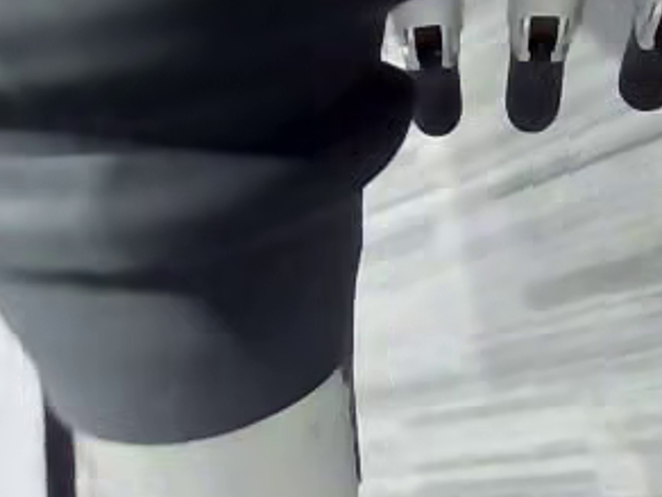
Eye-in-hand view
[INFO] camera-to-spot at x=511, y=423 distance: 645 millimeters
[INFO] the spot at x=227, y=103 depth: 51 millimeters
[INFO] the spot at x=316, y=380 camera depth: 68 millimeters
